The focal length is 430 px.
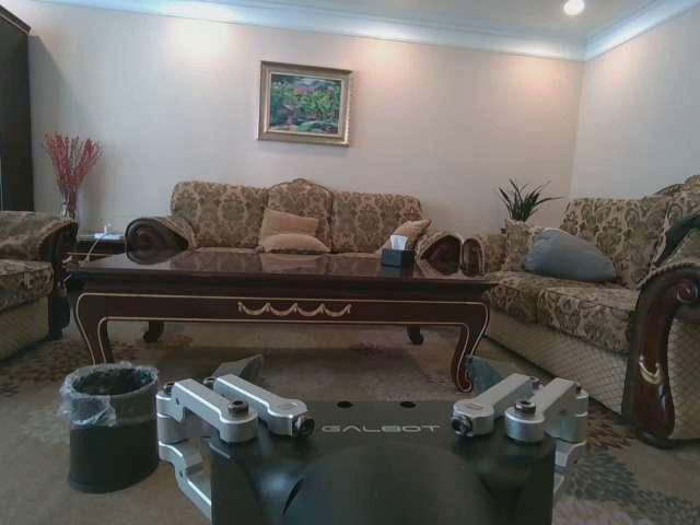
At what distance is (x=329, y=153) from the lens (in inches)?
149.05

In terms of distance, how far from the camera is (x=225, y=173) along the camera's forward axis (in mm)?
3692

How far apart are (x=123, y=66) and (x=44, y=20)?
650 millimetres

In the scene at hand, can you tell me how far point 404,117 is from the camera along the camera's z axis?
3829 mm

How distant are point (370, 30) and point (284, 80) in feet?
2.858

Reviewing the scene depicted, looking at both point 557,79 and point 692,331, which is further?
point 557,79

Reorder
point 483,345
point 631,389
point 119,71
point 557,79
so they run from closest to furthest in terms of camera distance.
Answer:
point 631,389
point 483,345
point 119,71
point 557,79

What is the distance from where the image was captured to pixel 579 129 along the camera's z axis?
4046 mm

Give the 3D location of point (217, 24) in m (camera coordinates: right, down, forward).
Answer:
(-1.062, -2.011, 3.538)

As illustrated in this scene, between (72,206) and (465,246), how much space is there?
3053 millimetres

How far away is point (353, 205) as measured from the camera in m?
3.566

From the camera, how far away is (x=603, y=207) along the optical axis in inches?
101.55

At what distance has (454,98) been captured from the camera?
3.870 m

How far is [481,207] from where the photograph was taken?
401.6 centimetres

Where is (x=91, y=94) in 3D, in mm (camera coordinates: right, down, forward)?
(-2074, -1402, 3473)

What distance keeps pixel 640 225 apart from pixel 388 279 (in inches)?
61.25

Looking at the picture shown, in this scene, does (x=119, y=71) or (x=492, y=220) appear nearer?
(x=119, y=71)

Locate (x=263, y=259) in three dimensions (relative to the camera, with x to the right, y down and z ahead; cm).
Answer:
(-40.8, -3.0, 214.4)

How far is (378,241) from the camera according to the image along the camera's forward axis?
3.526 meters

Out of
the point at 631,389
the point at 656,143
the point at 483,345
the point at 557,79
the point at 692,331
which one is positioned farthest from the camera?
the point at 557,79

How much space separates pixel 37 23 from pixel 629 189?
490.1 centimetres

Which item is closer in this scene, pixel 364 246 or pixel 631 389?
pixel 631 389

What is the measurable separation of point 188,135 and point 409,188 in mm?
1977
